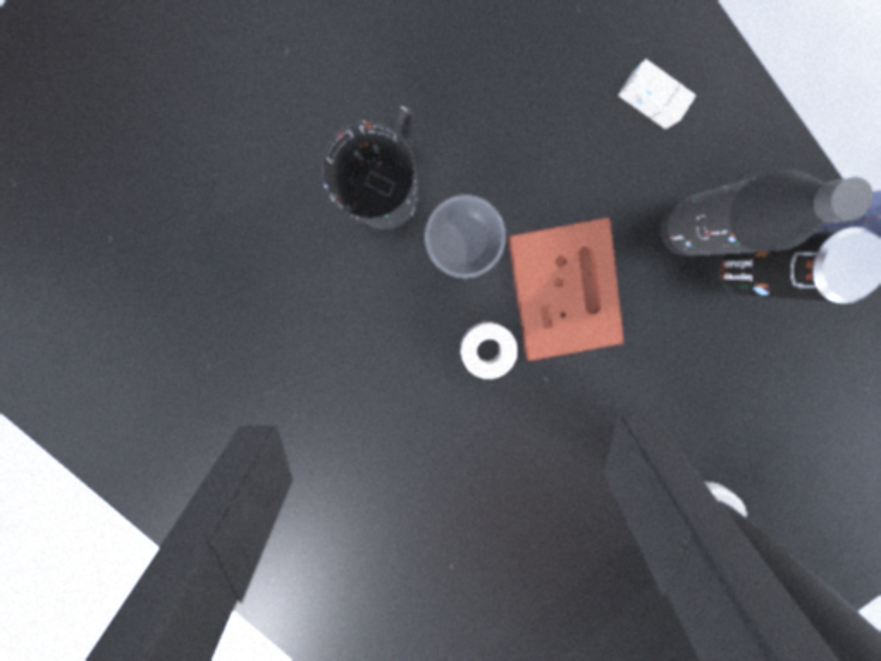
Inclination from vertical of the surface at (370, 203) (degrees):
90
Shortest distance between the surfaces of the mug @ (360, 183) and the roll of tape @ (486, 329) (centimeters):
14.6
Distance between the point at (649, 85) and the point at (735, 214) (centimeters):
17.1
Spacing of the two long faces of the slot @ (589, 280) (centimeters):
1.9
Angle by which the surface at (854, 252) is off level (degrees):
0
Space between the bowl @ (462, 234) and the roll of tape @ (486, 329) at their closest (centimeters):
5.9
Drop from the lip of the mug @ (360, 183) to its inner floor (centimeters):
10.4
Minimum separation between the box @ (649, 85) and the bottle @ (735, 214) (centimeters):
8.0
